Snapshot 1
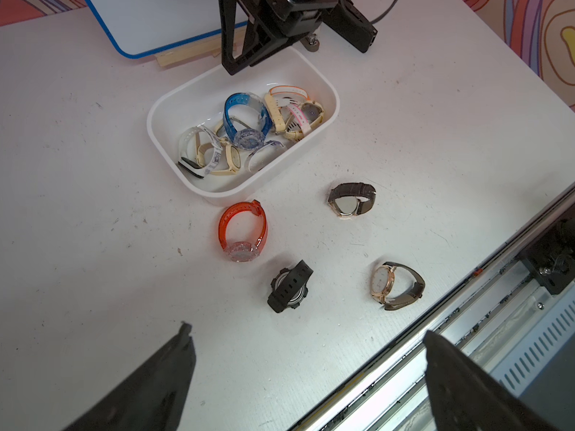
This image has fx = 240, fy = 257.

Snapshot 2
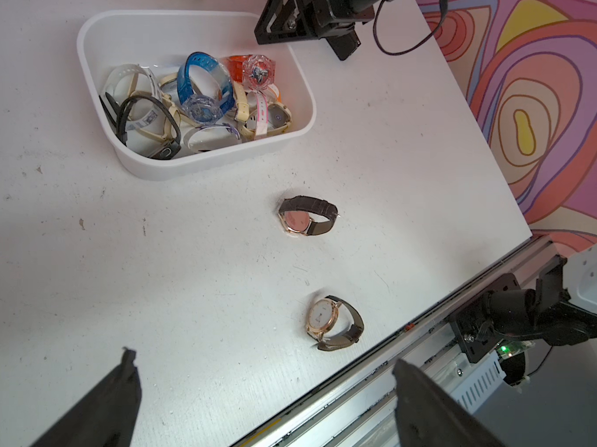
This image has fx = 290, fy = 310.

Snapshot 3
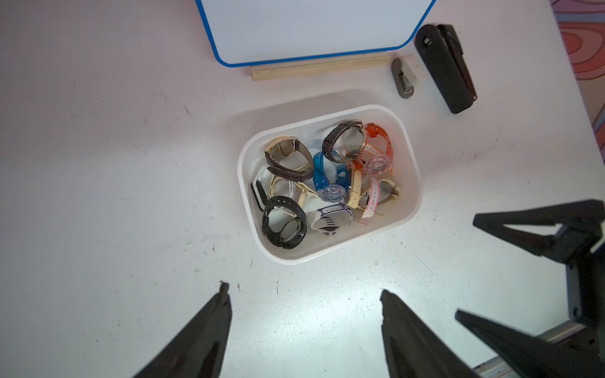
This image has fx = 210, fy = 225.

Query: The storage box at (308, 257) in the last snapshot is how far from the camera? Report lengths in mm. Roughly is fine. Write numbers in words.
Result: two hundred sixty-six millimetres
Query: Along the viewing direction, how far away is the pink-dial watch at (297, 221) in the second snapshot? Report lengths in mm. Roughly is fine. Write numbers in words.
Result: three hundred seventy millimetres
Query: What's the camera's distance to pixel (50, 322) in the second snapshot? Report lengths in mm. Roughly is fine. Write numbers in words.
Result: two hundred thirty millimetres
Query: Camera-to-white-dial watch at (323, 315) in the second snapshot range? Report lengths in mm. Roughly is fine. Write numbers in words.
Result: three hundred forty millimetres
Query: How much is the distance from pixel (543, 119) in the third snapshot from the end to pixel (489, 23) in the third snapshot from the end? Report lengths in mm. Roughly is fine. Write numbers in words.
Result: two hundred ninety-seven millimetres
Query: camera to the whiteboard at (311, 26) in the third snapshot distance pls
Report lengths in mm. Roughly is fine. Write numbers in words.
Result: two hundred sixty-nine millimetres
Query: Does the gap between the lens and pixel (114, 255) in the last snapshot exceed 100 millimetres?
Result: yep
